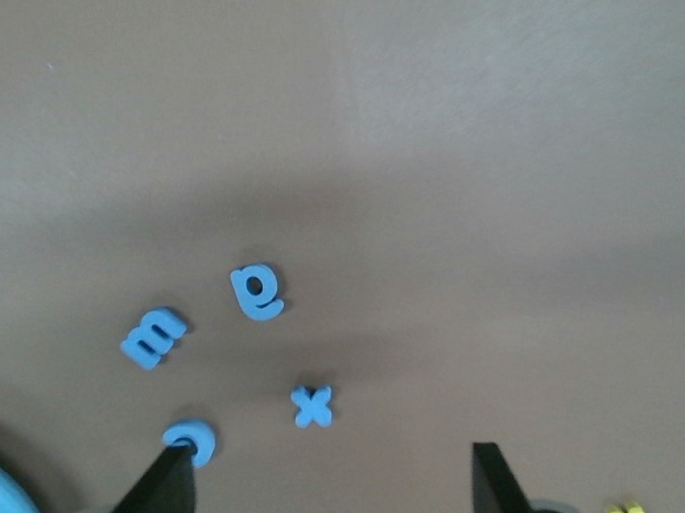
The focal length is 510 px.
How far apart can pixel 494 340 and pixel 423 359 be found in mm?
44

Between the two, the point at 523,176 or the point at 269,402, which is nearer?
the point at 523,176

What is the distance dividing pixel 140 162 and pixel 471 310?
0.675 ft

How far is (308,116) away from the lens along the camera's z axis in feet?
0.91

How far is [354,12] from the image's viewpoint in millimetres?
264

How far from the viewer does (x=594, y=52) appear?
259 mm

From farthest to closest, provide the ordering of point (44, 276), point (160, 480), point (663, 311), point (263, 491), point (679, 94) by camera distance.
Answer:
point (263, 491), point (44, 276), point (663, 311), point (679, 94), point (160, 480)

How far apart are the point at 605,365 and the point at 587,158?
0.407ft

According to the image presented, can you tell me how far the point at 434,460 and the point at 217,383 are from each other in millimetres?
146

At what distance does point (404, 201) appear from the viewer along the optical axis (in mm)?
284

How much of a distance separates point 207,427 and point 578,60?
0.30 m

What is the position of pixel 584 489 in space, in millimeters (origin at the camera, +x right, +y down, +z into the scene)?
(156, 151, 317)

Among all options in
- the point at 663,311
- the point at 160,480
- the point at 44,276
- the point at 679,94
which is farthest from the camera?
the point at 44,276

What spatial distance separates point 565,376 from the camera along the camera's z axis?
0.985 feet

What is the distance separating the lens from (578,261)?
0.28 metres

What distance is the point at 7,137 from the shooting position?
0.29m

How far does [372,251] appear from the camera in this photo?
0.957 ft

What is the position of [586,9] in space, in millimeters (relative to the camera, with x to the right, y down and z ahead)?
(124, -125, 255)

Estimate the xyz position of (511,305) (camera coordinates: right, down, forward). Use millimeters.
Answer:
(99, 29, 293)

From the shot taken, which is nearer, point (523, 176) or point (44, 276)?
point (523, 176)

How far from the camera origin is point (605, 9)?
0.25 meters

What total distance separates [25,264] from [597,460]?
0.37 m
